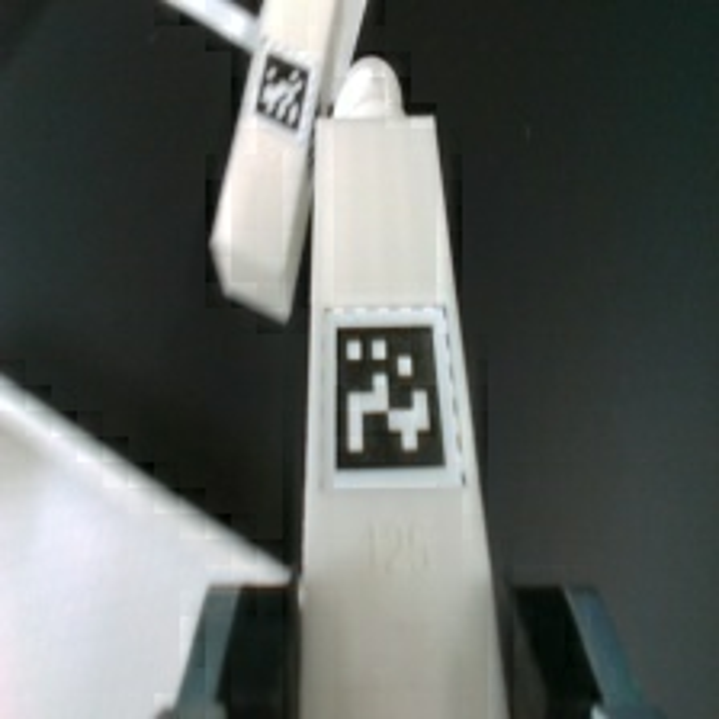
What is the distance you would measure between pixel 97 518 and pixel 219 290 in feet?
0.254

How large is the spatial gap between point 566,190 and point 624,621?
0.401 ft

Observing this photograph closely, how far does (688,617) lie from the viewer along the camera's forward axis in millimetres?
235

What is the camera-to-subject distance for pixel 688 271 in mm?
264

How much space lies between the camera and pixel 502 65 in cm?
27.8

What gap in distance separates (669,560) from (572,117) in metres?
0.135

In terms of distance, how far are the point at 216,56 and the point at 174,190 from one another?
1.89 inches

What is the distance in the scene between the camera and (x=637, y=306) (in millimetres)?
258

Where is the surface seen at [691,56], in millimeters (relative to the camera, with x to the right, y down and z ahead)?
(186, -95, 288)

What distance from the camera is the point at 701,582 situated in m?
0.238

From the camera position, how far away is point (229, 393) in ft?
0.777

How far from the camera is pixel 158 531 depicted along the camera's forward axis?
223mm

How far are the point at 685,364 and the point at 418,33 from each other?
0.167 meters

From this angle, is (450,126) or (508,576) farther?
(450,126)

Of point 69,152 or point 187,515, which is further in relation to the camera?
point 69,152

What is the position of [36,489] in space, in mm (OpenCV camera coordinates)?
(-144, 33, 223)

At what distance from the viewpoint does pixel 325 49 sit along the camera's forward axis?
0.781ft

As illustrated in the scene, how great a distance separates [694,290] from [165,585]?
0.271 m

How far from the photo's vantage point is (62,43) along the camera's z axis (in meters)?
0.261

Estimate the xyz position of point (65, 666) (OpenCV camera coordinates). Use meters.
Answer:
(-0.125, 0.073, 0.212)
